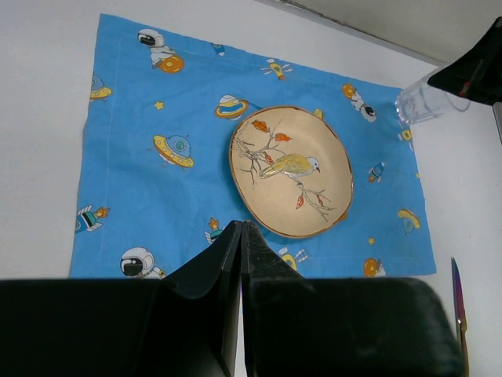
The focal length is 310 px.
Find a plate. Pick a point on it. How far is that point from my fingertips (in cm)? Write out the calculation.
Where the fingertips would meet: at (241, 226), depth ~ 14.9 cm
Plate: at (292, 170), depth ~ 45.2 cm
Ahead = object depth - fingertip depth = 45.2 - 14.9 = 30.3 cm
Right of the fingertips ~ 6.3 cm
Down from the fingertips ~ -4.9 cm
Distance = sqrt(ahead**2 + right**2 + down**2) = sqrt(30.3**2 + 6.3**2 + (-4.9)**2) = 31.3 cm
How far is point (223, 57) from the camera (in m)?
0.47
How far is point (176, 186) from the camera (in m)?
0.38
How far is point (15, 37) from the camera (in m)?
0.36
